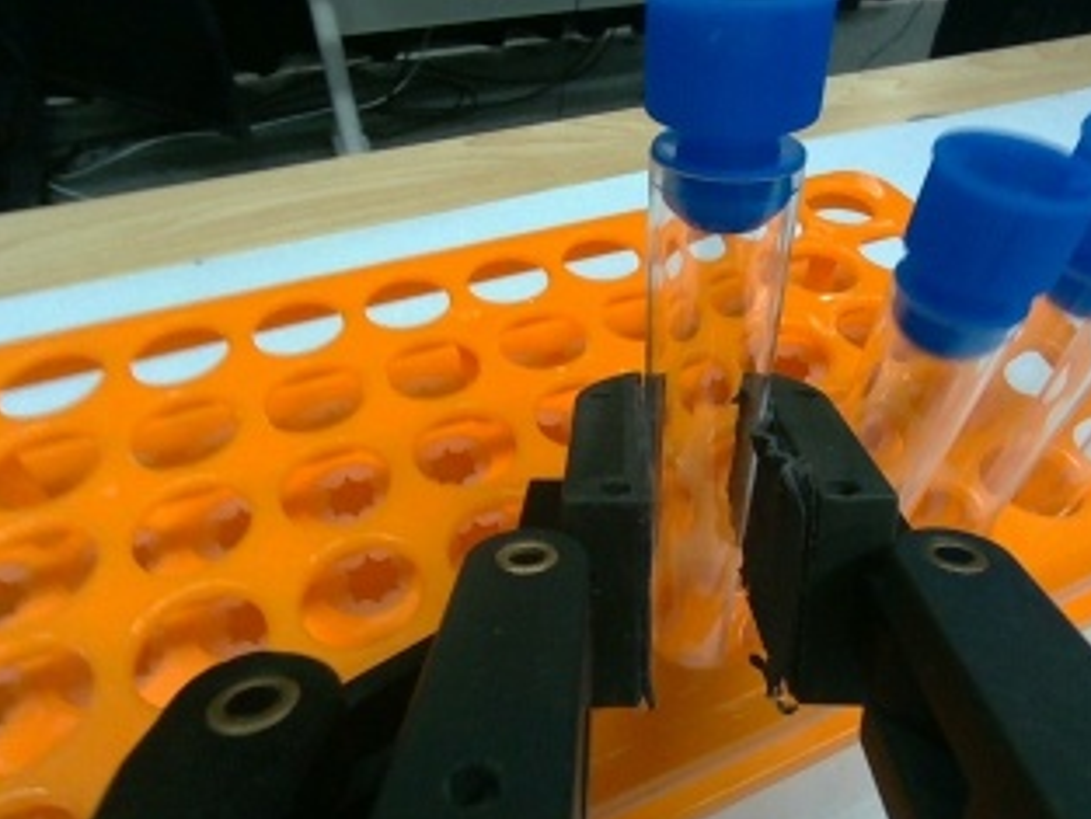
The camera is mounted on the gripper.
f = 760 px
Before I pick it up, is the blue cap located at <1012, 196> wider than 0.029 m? nope
